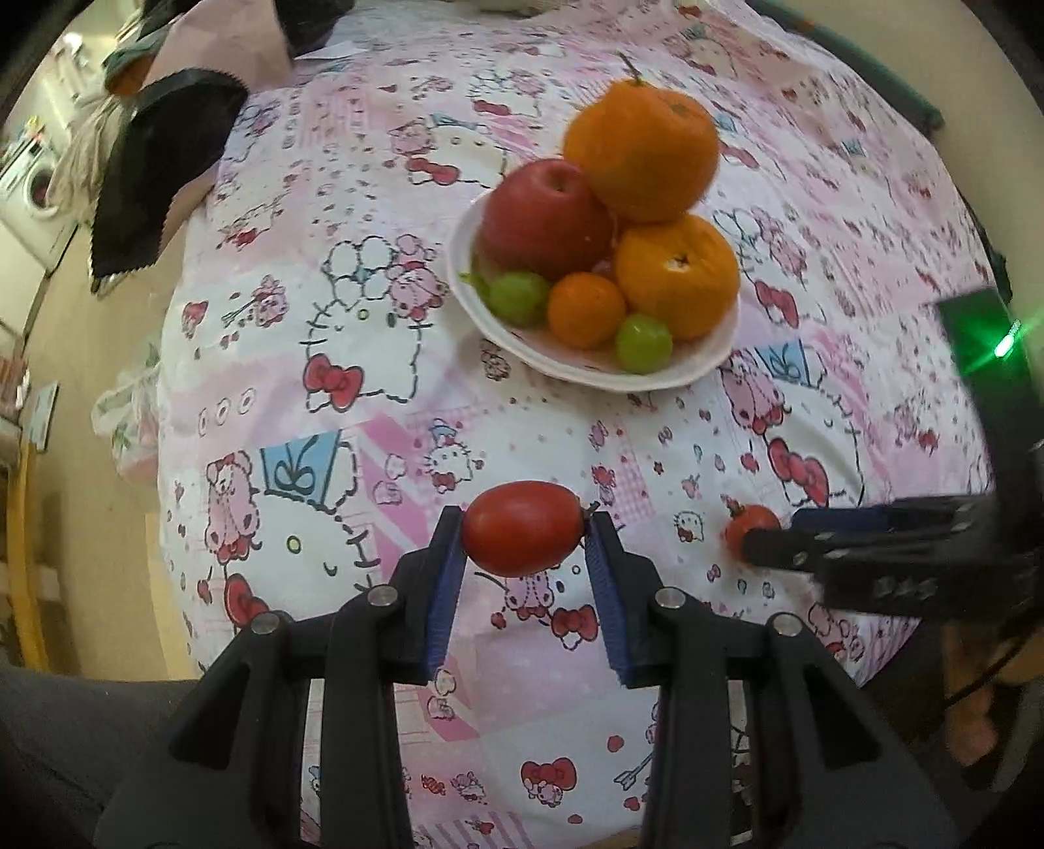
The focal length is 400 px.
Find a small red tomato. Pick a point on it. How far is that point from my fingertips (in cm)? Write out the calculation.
Where the fingertips would meet: pixel (524, 523), depth ≈ 13.1 cm
Small red tomato: pixel (520, 529), depth ≈ 10.5 cm
Forward = object depth − fingertip depth = 10.5 − 13.1 = -2.6 cm
Right of the fingertips ≈ -0.1 cm
Down from the fingertips ≈ -0.5 cm
Straight-line distance = √(forward² + right² + down²) = √((-2.6)² + (-0.1)² + (-0.5)²) = 2.6 cm
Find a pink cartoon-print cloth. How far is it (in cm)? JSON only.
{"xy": [335, 402], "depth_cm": 20.8}
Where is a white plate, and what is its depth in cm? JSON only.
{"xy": [712, 354], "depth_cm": 22.1}
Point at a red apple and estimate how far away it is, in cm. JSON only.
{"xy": [545, 222], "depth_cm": 20.6}
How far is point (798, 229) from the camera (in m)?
0.297
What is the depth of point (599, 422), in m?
0.222
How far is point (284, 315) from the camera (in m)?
0.228
